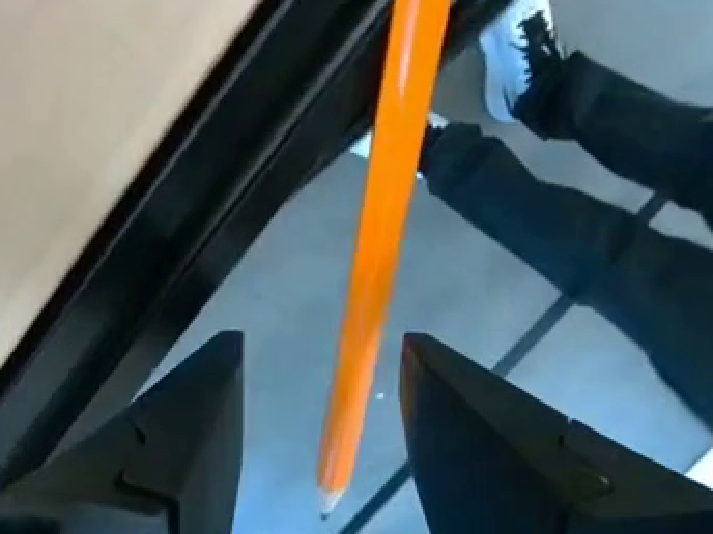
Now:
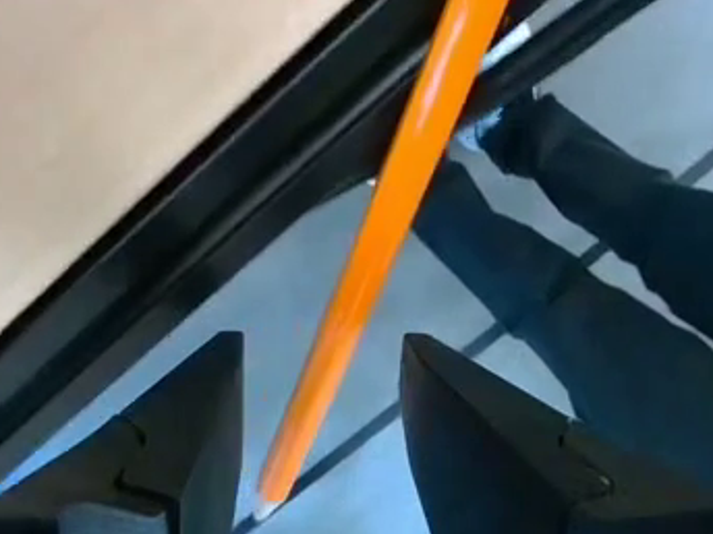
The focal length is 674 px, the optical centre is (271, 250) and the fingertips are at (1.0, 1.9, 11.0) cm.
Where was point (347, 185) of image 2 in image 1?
[332, 153]
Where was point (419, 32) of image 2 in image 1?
out of view
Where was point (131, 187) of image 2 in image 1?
[99, 200]
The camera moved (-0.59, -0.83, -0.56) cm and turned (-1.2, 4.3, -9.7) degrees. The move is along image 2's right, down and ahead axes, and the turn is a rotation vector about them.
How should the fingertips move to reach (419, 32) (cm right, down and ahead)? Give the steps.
Same point in image 1: out of view, so can't triangulate
Depth ~ 9.8 cm
Right of the camera = (x - centre x) * depth / focal length = (419 - 271) * 9.8 / 674 = 2.2 cm
Down from the camera = (y - centre y) * depth / focal length = (32 - 250) * 9.8 / 674 = -3.2 cm
From the fingertips = (right, down, depth) - fingertips = (2.2, -3.2, 9.8) - (1.0, 1.9, 11.0) = (1.2, -5.1, -1.2) cm
Between the fingers? no
